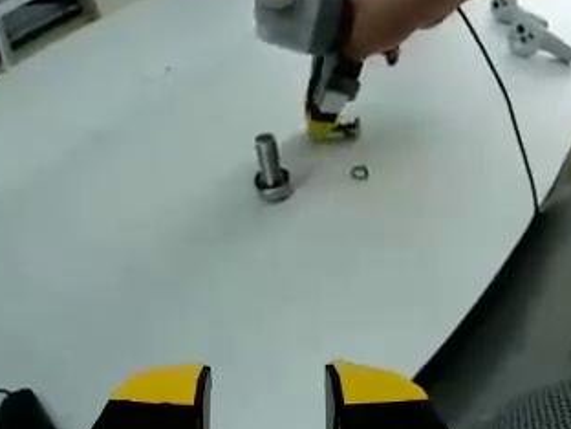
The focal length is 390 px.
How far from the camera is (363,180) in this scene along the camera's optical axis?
1.268 feet

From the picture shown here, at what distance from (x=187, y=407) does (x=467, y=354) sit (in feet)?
0.84

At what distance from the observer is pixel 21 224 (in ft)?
1.35

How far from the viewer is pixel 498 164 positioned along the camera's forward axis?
378 millimetres

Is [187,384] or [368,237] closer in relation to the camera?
[187,384]

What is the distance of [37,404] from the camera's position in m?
0.25

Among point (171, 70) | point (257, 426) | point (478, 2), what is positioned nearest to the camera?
point (257, 426)

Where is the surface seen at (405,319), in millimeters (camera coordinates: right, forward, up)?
(94, 285, -82)

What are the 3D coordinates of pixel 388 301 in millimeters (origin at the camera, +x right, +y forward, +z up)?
(83, 297, -69)

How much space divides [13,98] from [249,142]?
25.72 inches

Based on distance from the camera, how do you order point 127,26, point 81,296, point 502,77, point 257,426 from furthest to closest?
1. point 127,26
2. point 502,77
3. point 81,296
4. point 257,426

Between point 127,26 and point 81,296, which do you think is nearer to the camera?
point 81,296

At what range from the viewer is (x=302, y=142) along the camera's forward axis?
43.8 cm

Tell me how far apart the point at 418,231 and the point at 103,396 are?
0.31 metres

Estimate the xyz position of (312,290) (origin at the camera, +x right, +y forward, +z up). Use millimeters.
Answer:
(22, 314, -62)

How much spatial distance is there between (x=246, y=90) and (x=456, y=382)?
0.45 metres

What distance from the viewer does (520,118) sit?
425mm

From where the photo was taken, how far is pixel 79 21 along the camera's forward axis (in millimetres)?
3708

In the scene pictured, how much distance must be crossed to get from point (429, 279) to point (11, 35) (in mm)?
5423

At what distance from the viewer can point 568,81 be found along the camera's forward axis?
47.3cm

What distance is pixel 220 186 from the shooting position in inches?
16.06

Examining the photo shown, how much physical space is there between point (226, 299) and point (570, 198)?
1.229 ft

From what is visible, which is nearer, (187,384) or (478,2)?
(187,384)
